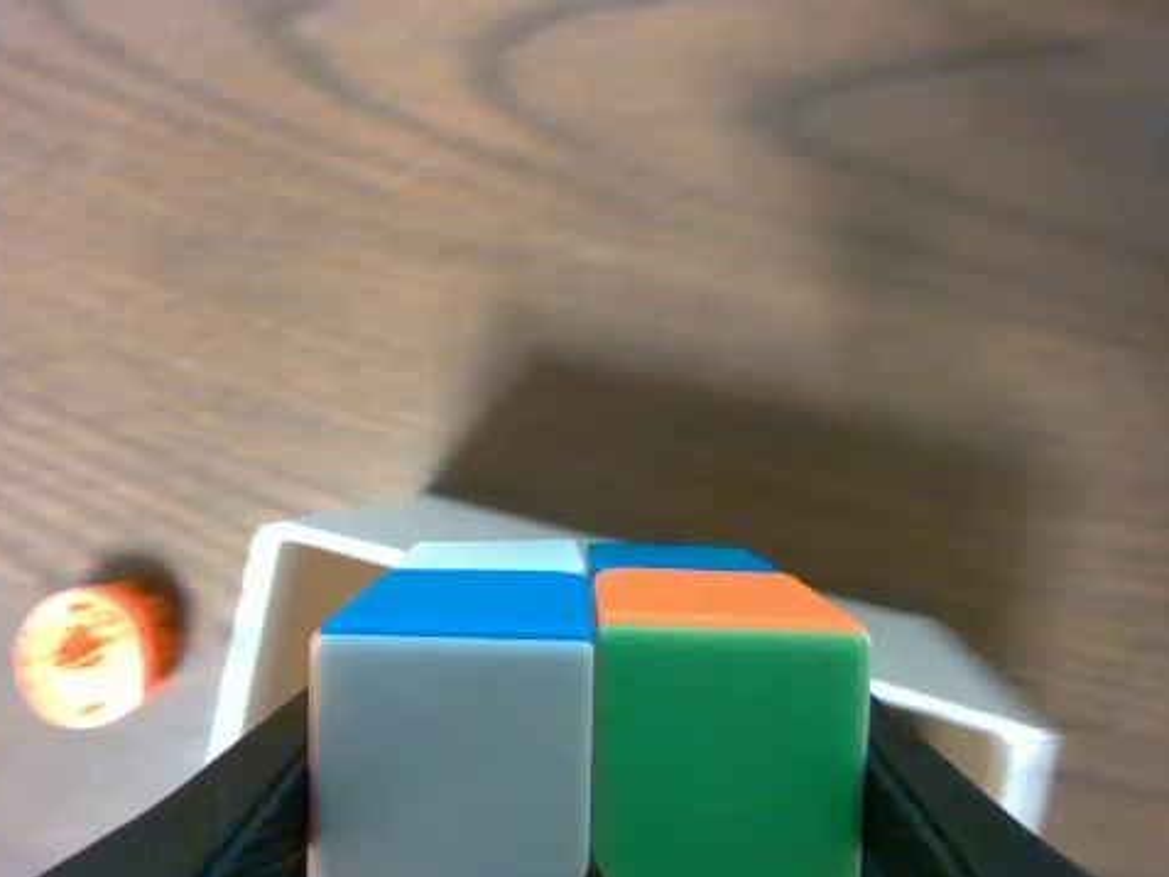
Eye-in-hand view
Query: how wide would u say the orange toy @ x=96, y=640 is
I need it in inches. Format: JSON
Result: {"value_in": 2.3}
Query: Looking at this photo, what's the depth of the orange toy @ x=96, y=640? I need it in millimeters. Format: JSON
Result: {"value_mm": 297}
